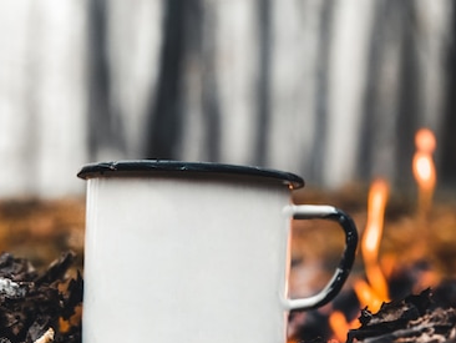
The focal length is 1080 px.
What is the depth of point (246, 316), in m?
0.453
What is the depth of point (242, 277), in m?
0.451
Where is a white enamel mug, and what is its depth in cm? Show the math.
Location: (193, 267)
Edges: (84, 294), (355, 230)
Size in pixels = √((355 − 84)² + (294 − 230)²) = 278 px
True size ≈ 11.5 cm
Distance from the camera = focal length × true size / size in pixels = 1080 × 11.5 / 278 = 44.7 cm
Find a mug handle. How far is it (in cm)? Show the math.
Location: (345, 255)
Edges: (323, 304), (332, 206)
Size in pixels = √((332 − 323)² + (304 − 206)²) = 98 px
True size ≈ 4.5 cm
Distance from the camera = focal length × true size / size in pixels = 1080 × 4.5 / 98 = 49.6 cm
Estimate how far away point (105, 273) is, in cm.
45.6
